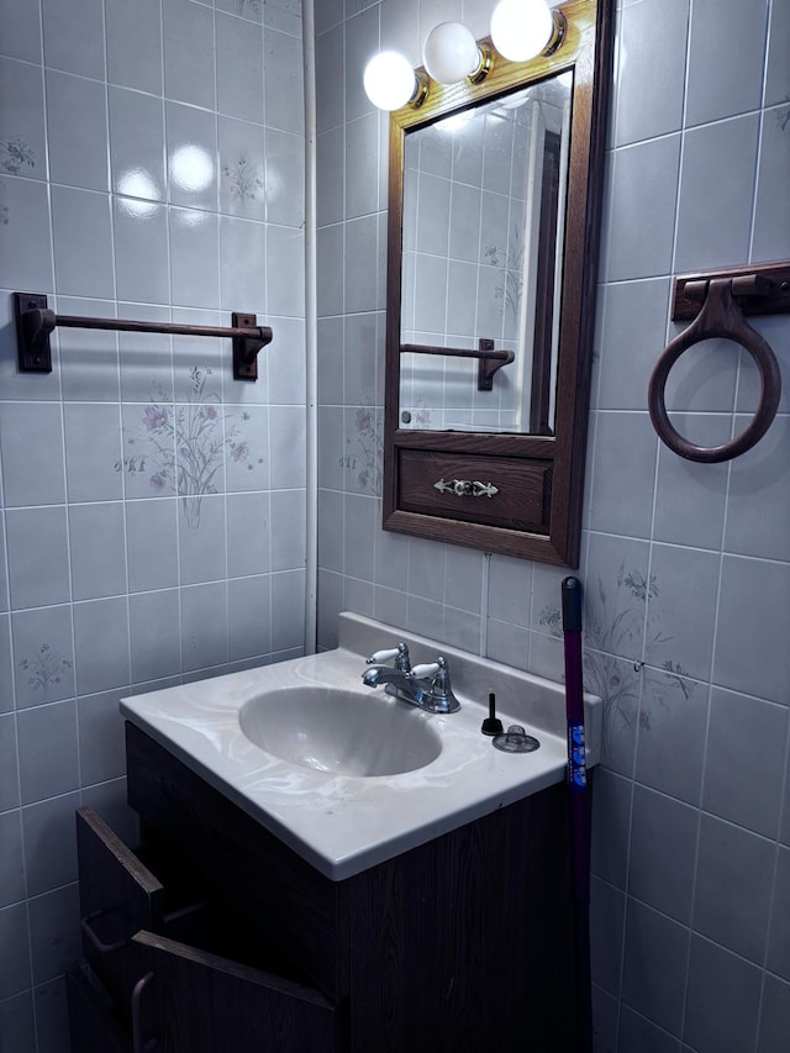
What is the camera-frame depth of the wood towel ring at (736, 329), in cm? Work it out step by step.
Edges: (716, 276), (716, 463)
True size parallel to the image plane ≈ 23.4 cm
Size in pixels = 463 - 276 = 187 px
Focal length ≈ 750 px
Depth = focal length × true size / size in pixels = 750 × 23.4 / 187 = 93.9 cm
